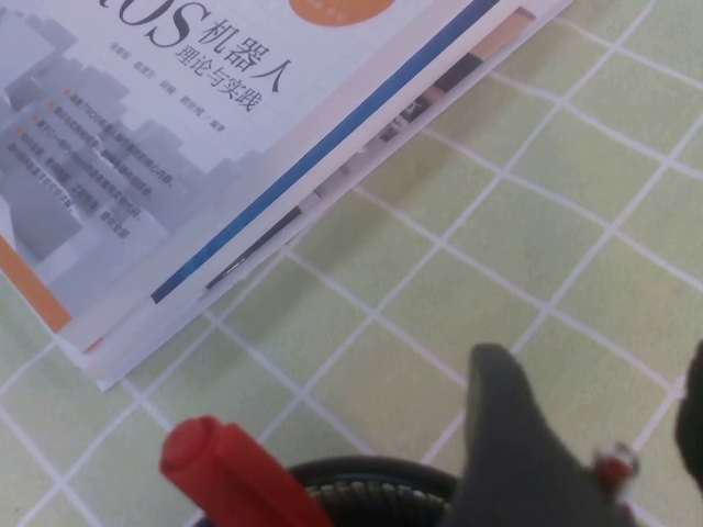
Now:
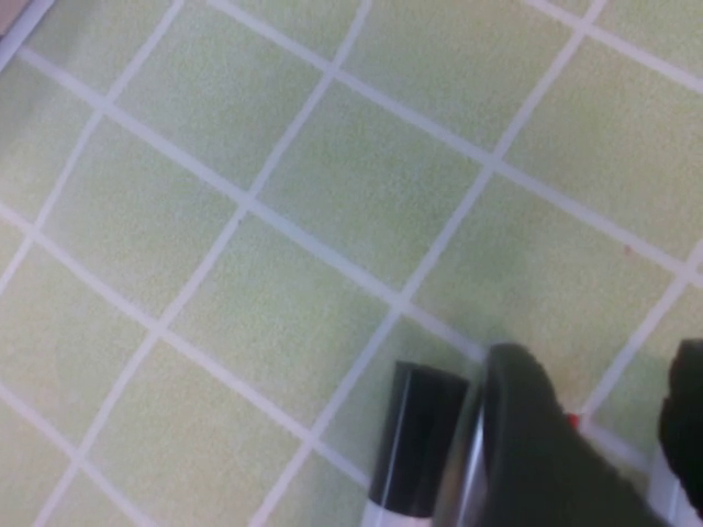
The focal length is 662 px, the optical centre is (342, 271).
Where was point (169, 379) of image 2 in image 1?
[618, 263]
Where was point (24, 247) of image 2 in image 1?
[495, 181]
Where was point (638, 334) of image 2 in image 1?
out of view
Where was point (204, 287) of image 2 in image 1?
[641, 209]
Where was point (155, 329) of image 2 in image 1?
[604, 233]
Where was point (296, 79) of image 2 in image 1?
[697, 98]
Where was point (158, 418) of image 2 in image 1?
[612, 288]
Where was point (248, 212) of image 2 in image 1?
[671, 167]
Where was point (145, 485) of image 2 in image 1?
[605, 330]
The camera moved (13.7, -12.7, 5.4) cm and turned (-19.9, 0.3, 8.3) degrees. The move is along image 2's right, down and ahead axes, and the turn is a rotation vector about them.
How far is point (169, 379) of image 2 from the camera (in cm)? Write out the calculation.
Same point in image 1: (618, 263)
Lens distortion: small
Without the rotation = (618, 263) rotated by (19.9, -0.3, -8.3) degrees = (614, -21)
Disparity in x = 614 - 169 = 445 px
Pixels from centre = 614 - 342 = 272 px
Depth = (focal length * move right - pixels from centre * move ahead) / disparity = (662 * 13.7 - 272 * 5.4) / 445 = (9069.4 - 1468.8) / 445 = 7600.6 / 445 = 17.1 cm
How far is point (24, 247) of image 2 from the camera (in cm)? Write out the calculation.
Same point in image 1: (495, 181)
Lens distortion: small
Without the rotation = (495, 181) rotated by (19.9, -0.3, -8.3) degrees = (476, -100)
Disparity in x = 476 - 24 = 452 px
Pixels from centre = 476 - 342 = 134 px
Depth = (focal length * move right - pixels from centre * move ahead) / disparity = (662 * 13.7 - 134 * 5.4) / 452 = (9069.4 - 723.6) / 452 = 8345.8 / 452 = 18.5 cm
